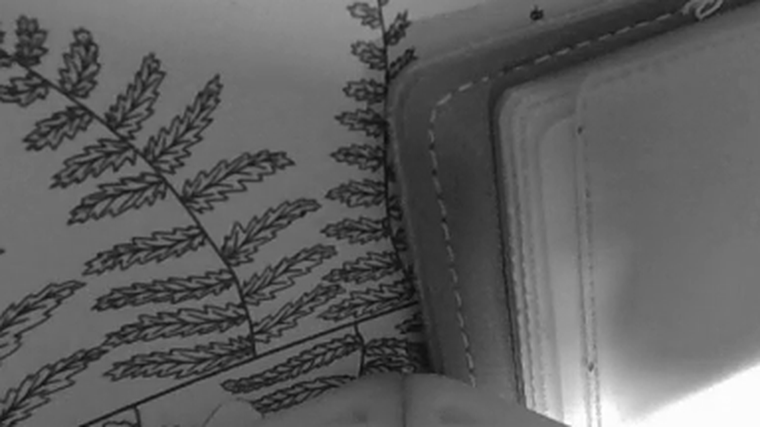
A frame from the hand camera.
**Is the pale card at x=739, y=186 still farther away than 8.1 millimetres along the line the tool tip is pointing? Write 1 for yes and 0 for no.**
1

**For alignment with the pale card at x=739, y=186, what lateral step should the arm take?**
45 millimetres to the right.

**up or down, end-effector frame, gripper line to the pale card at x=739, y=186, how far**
20 millimetres up.

